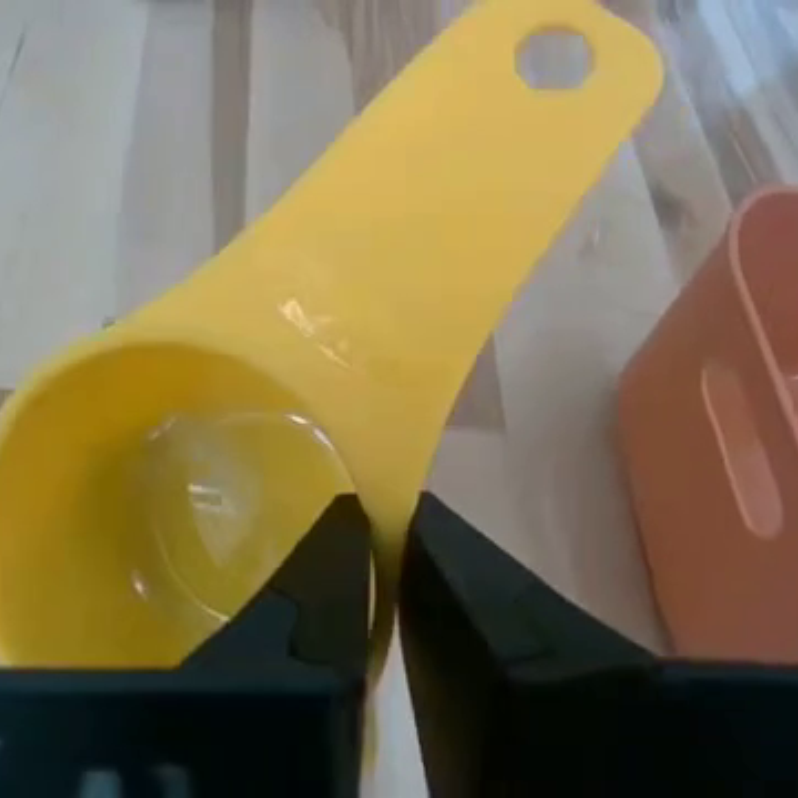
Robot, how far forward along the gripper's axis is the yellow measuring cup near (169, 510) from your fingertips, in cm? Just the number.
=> 1.2
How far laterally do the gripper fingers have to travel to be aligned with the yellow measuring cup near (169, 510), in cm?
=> left by 3.4
